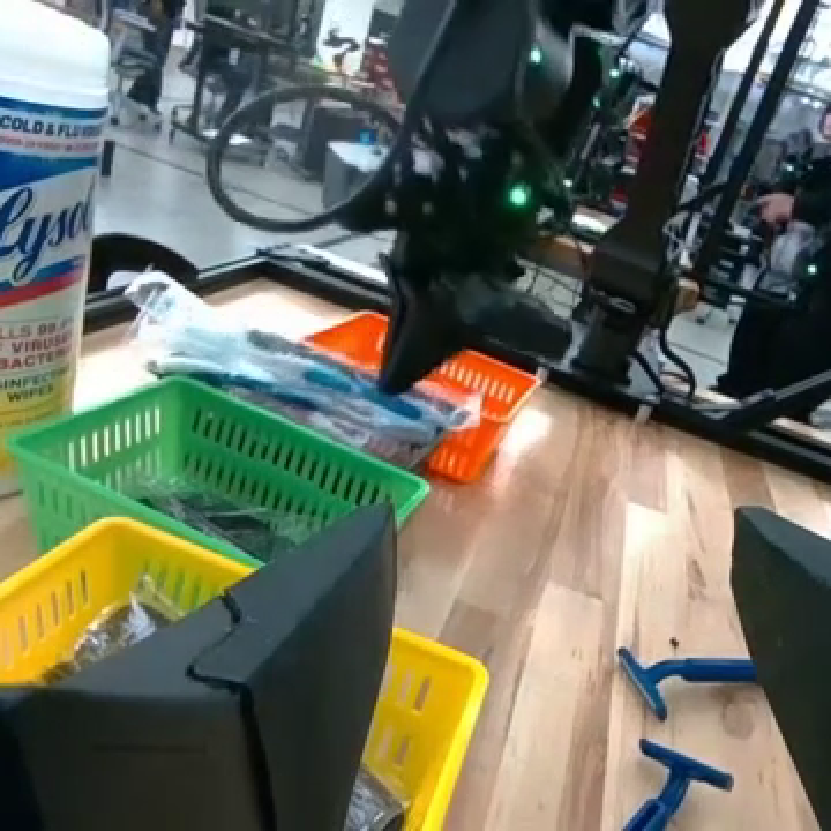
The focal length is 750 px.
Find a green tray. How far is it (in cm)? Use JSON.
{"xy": [178, 430], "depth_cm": 40.2}
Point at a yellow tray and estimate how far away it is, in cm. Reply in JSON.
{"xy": [8, 635], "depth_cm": 23.6}
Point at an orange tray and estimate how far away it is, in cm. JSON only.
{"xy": [481, 370], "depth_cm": 60.0}
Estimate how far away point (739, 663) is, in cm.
39.8
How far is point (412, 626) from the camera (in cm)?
36.4
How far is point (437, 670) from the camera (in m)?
0.266
